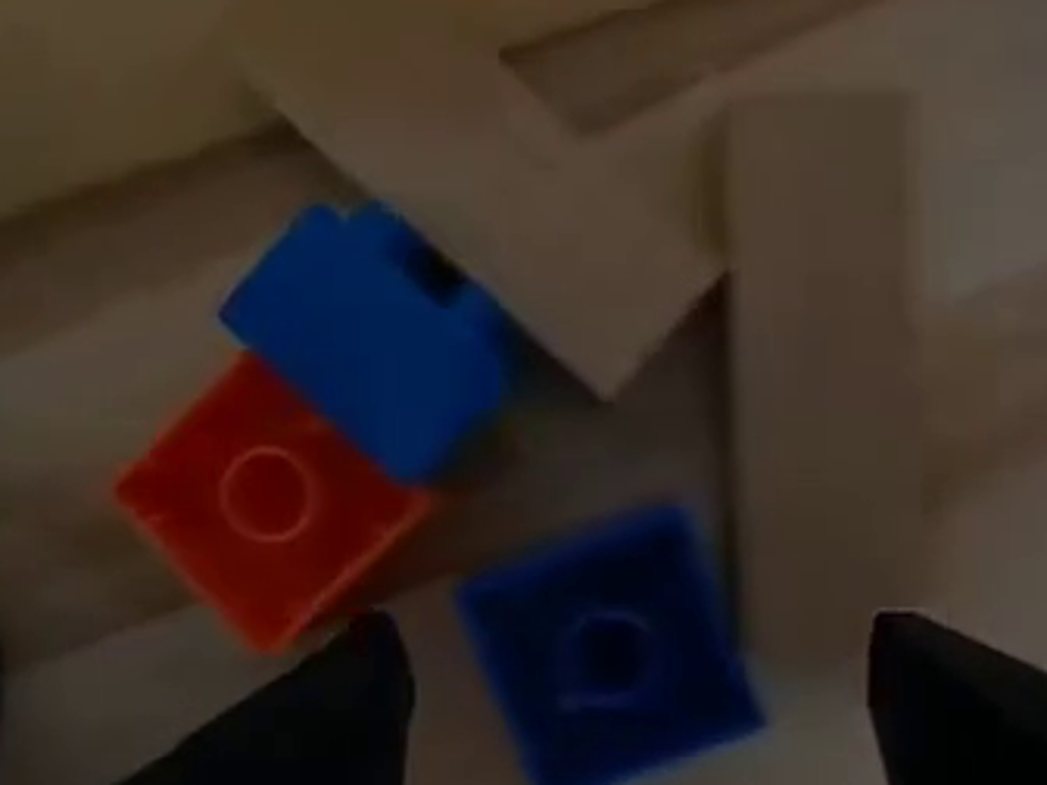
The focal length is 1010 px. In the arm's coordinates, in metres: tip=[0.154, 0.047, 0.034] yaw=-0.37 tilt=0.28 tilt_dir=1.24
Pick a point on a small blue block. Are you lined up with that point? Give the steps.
Small blue block: pixel (593, 621)
Going straight down, the gripper lands at: (633, 607)
Offset right in the image ≈ -0.005 m
Offset up in the image ≈ -0.002 m
Image right, in the arm's axes = (cos(yaw), sin(yaw)) = (cos(-0.37), sin(-0.37)) = (0.932, -0.362)
Image up, in the arm's axes = (-sin(yaw), cos(yaw)) = (0.362, 0.932)
Move = offset right × image right + offset up × image up = -0.005 × (0.932, -0.362) + (-0.002) × (0.362, 0.932) = (-0.005, 0.000) m
Target = tip + move = (0.154, 0.047) + (-0.005, 0.000) = (0.149, 0.047) m
Length of the move = √((-0.005)² + 0.000²) = 0.005 m
Lined up (within 0.02 m)? 0.005 < 0.02, so yes
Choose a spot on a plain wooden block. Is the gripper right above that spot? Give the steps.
Plain wooden block: pixel (394, 91)
Going straight down, the gripper lands at: (633, 607)
Offset right in the image ≈ -0.033 m
Offset up in the image ≈ 0.070 m
Image right, in the arm's axes = (cos(yaw), sin(yaw)) = (cos(-0.37), sin(-0.37)) = (0.932, -0.362)
Image up, in the arm's axes = (-sin(yaw), cos(yaw)) = (0.362, 0.932)
Move = offset right × image right + offset up × image up = -0.033 × (0.932, -0.362) + 0.070 × (0.362, 0.932) = (-0.005, 0.077) m
Target = tip + move = (0.154, 0.047) + (-0.005, 0.077) = (0.149, 0.124) m
Length of the move = √((-0.005)² + 0.077²) = 0.077 m
Lined up (within 0.02 m)? 0.077 ≥ 0.02, so no
